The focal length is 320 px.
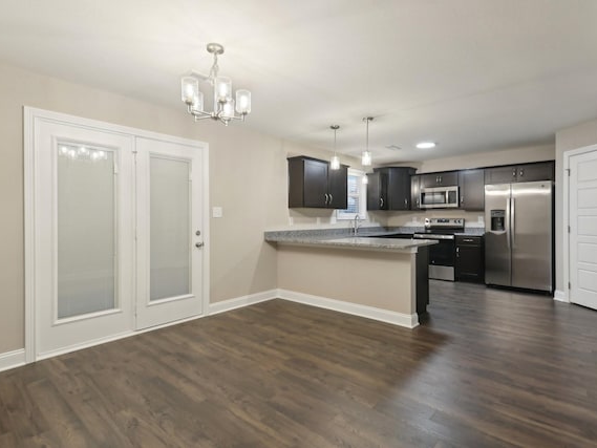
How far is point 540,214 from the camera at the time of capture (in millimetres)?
4902

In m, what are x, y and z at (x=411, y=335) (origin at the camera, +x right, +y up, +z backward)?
(1.17, -1.14, -3.27)

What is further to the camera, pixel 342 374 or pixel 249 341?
pixel 249 341

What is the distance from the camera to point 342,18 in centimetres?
202

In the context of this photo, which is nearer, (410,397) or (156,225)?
(410,397)

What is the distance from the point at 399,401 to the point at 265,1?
103 inches

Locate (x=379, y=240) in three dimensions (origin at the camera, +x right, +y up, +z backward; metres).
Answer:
(1.06, -0.22, -4.19)

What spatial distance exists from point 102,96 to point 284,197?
2681 mm

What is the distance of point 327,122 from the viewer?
4.19 meters

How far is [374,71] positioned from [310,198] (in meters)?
2.51

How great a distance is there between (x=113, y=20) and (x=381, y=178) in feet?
18.4

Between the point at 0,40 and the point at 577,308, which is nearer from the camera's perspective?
the point at 0,40

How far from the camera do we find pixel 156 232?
3.66 meters

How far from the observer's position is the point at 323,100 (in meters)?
3.42

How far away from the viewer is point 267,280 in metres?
4.86

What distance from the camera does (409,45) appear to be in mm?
2309

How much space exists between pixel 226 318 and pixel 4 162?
2.57m

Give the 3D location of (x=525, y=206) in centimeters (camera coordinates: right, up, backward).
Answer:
(364, 29, -505)

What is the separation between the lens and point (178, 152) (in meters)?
3.79

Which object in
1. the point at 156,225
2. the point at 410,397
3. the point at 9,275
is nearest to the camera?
the point at 410,397

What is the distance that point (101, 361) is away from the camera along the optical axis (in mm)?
2816

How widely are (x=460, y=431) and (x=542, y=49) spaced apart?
105 inches

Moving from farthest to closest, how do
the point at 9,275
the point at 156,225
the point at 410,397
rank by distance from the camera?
1. the point at 156,225
2. the point at 9,275
3. the point at 410,397
